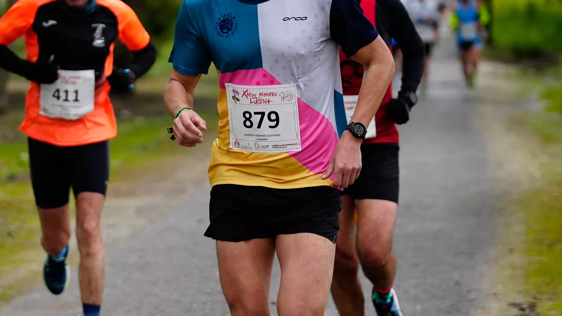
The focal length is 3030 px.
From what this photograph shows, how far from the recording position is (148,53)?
17.4 m

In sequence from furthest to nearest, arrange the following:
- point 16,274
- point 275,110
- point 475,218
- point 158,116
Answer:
point 158,116 > point 475,218 > point 16,274 > point 275,110

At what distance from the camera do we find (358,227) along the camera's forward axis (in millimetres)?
14329

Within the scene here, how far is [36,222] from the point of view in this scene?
2659 centimetres

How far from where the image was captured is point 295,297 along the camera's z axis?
35.0ft

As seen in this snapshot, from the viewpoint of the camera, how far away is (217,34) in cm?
1088

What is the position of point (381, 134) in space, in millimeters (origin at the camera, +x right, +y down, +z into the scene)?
(476, -112, 14328)

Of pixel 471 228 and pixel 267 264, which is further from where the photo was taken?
pixel 471 228

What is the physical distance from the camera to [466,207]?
90.3 feet

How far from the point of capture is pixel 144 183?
3238cm

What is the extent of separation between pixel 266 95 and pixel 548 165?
24142 mm

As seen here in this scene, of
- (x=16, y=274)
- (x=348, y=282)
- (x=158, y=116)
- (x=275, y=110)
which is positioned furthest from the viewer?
(x=158, y=116)

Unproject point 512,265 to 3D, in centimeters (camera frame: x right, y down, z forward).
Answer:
(162, 76, 2141)

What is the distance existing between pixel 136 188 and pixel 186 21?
2052 cm

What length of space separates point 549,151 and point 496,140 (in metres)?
2.47

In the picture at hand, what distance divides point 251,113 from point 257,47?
23 cm

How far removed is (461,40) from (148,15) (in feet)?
53.3

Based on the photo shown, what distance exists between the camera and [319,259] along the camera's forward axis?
422 inches

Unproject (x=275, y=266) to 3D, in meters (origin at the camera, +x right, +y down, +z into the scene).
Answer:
(-0.05, 0.82, 22.95)

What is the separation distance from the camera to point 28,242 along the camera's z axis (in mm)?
24324

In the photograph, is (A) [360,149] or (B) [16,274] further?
(B) [16,274]

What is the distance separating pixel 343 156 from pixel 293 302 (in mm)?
552

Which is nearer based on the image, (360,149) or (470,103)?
(360,149)
